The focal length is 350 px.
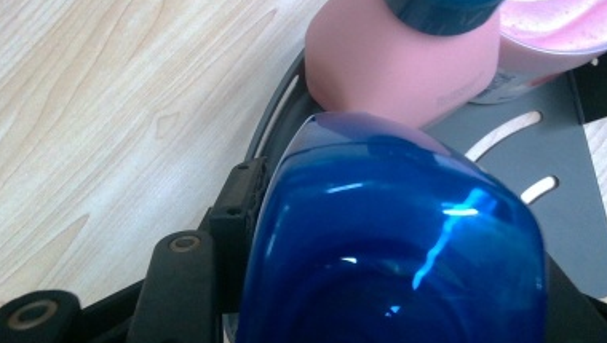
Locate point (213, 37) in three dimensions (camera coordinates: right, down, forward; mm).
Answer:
(-59, -88, 226)

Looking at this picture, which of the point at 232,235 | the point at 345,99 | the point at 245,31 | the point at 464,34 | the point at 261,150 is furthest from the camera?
the point at 245,31

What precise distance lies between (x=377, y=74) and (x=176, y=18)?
0.168 m

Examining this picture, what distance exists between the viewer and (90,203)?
21.3 cm

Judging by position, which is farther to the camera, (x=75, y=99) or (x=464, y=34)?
(x=75, y=99)

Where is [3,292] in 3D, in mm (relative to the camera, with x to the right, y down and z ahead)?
(-182, 74, 205)

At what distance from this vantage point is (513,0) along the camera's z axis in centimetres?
15.1

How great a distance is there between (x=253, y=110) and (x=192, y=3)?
8.5 cm

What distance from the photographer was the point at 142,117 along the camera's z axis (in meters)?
0.220

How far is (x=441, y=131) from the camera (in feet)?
0.707

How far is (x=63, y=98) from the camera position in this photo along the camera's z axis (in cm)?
22.2

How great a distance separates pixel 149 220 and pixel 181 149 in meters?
0.048

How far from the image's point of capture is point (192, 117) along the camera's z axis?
0.219 metres

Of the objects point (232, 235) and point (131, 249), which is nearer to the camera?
point (232, 235)

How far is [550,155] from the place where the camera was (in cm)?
21.2

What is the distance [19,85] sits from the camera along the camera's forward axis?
0.224m
